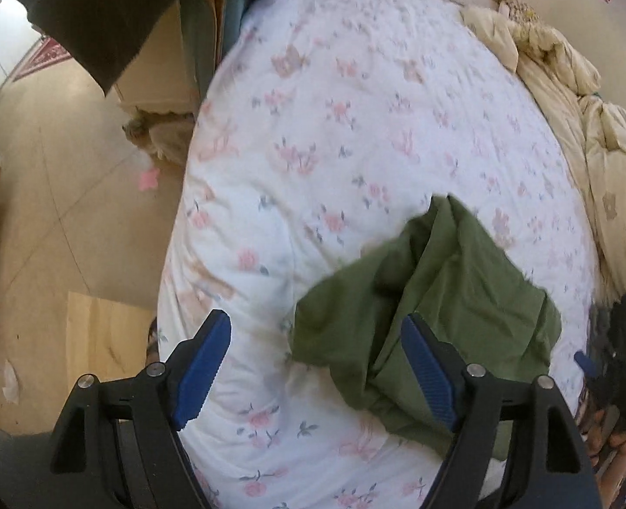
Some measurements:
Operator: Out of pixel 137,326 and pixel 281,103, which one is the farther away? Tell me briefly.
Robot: The more distant is pixel 137,326.
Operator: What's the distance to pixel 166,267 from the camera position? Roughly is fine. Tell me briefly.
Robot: Around 10 inches.
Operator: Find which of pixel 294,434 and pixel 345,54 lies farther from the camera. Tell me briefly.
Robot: That would be pixel 345,54.
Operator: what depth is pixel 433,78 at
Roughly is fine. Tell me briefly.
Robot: Roughly 15 inches from the viewpoint.
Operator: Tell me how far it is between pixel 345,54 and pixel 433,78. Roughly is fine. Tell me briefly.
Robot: Around 7 inches.
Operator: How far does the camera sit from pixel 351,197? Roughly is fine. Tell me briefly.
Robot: It's roughly 12 inches from the lens.
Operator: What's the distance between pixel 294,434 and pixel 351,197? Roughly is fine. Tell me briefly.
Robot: It's about 10 inches.
